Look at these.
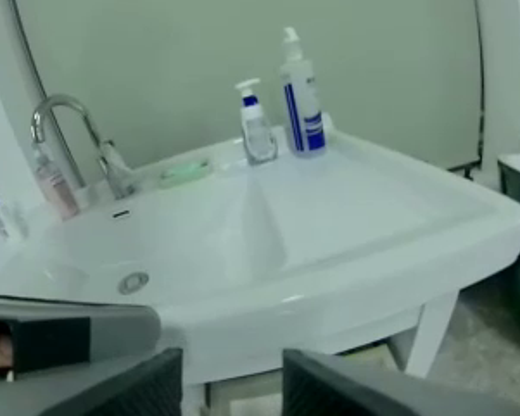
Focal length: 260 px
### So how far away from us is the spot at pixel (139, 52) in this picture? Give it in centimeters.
63.0

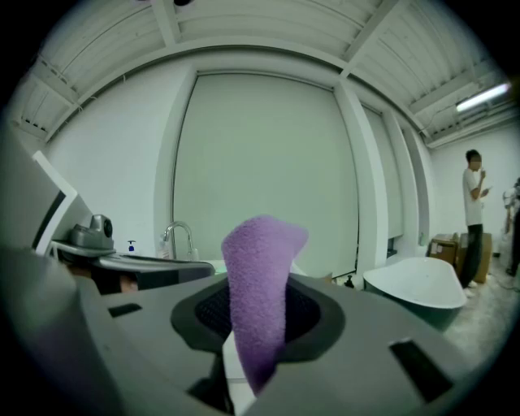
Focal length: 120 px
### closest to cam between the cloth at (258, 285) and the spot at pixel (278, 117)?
cloth at (258, 285)

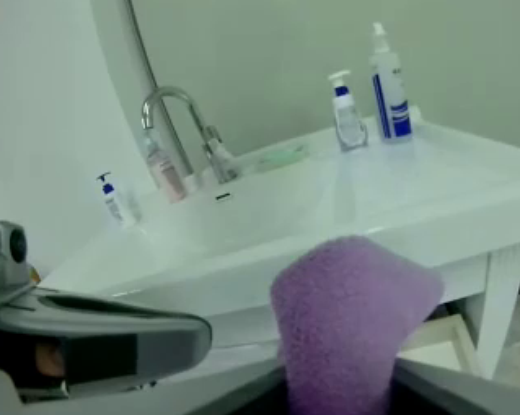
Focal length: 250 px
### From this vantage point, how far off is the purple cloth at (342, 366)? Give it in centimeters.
6.5

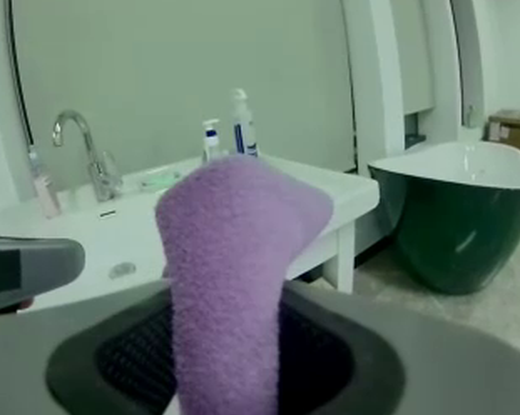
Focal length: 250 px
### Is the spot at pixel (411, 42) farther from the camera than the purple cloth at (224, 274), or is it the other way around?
spot at pixel (411, 42)

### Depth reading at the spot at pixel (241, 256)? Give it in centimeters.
8.5

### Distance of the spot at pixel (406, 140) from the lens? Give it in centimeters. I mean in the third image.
42.1

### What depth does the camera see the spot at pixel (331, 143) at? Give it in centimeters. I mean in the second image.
96.1

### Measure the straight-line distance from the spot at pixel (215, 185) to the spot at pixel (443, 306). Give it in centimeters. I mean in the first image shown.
42.2

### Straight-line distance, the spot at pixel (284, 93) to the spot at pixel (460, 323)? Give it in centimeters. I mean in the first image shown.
106.5

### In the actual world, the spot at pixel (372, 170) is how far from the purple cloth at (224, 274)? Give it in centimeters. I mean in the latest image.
104.5

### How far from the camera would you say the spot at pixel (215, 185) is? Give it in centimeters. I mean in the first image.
51.3

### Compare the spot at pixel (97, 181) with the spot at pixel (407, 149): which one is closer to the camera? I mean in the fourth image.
spot at pixel (97, 181)

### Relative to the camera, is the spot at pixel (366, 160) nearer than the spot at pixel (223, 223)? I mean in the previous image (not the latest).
Yes

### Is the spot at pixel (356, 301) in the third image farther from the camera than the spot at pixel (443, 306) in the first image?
No

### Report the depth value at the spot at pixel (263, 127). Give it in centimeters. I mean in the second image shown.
85.5

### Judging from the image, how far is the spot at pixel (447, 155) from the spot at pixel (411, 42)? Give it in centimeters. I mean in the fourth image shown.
87.5

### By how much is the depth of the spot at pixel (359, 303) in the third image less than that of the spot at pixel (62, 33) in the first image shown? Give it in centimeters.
47.9

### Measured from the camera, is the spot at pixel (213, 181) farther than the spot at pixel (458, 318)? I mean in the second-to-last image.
Yes

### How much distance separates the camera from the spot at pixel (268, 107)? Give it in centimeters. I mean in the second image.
87.1

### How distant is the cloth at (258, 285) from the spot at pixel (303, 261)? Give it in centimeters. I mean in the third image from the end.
93.3

